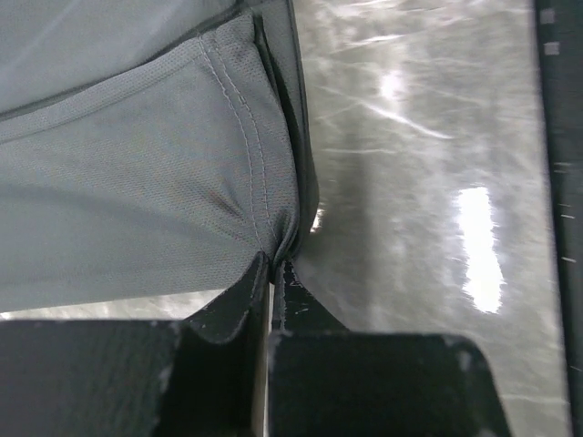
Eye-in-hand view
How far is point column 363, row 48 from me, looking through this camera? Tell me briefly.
Roughly 13.7 cm.

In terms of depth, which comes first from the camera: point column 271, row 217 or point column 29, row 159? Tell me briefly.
Point column 271, row 217 is closer.

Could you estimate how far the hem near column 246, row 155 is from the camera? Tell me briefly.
Depth: 15.1 cm.

